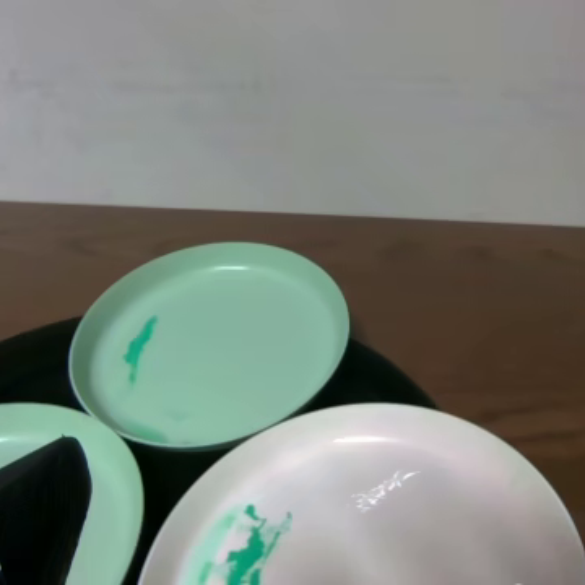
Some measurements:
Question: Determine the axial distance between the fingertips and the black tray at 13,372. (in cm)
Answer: Around 22.9 cm to go.

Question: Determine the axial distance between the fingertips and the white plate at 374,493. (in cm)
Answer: Around 13.0 cm to go.

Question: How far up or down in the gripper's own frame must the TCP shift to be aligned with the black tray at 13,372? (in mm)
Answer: It's 129 mm down in the gripper's frame.

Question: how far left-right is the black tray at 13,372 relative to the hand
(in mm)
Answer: It's 225 mm to the left.

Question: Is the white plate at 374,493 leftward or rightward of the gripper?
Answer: Right, as far as I can tell.

